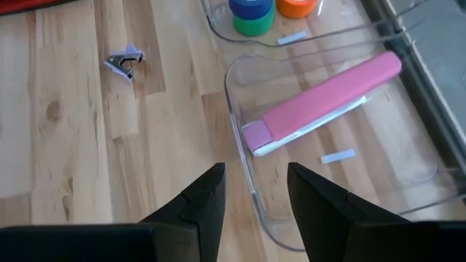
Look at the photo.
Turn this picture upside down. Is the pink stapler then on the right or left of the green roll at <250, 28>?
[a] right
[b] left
[b]
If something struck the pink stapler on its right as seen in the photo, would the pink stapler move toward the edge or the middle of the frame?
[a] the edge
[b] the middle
[b]
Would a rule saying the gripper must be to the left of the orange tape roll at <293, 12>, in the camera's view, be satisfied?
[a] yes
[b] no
[a]
